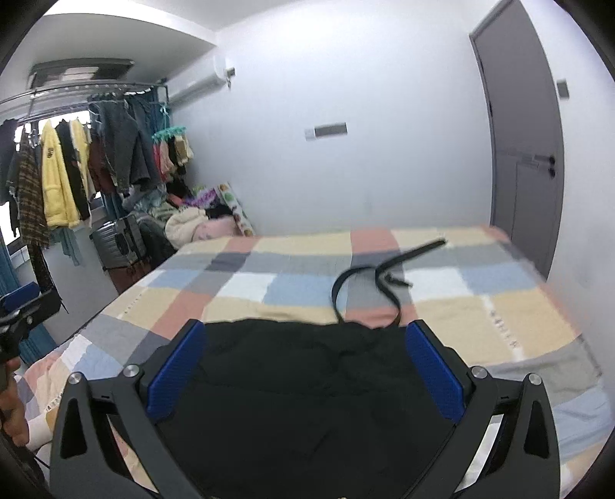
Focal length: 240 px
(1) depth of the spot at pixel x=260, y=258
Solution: Approximately 1.00 m
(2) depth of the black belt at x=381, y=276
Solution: Approximately 0.71 m
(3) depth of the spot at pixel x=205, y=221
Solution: Approximately 1.99 m
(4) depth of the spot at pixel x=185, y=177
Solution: Approximately 2.24 m
